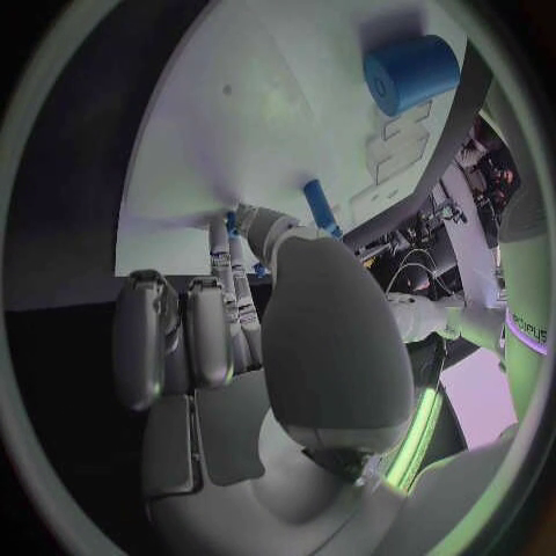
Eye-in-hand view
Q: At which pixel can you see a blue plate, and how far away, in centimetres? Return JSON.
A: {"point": null, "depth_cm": null}
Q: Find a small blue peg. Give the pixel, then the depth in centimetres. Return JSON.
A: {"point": [320, 209], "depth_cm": 11.9}
